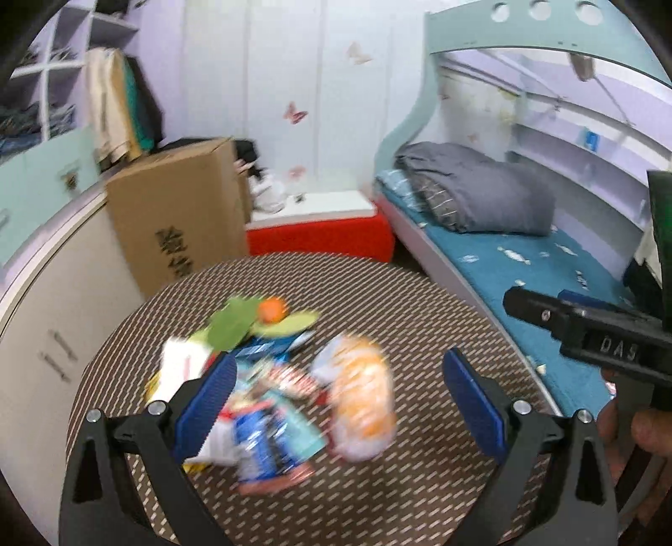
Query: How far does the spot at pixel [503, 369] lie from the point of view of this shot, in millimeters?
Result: It's roughly 240 millimeters from the lens.
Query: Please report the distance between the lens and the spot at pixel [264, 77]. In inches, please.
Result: That's 38.7 inches.
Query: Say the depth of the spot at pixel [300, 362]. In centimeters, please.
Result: About 25.7 centimeters.
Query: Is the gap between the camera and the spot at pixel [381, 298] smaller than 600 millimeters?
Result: yes
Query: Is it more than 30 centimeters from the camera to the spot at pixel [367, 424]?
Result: no
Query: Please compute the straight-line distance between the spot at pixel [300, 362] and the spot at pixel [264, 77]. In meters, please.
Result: Looks like 1.387 meters.
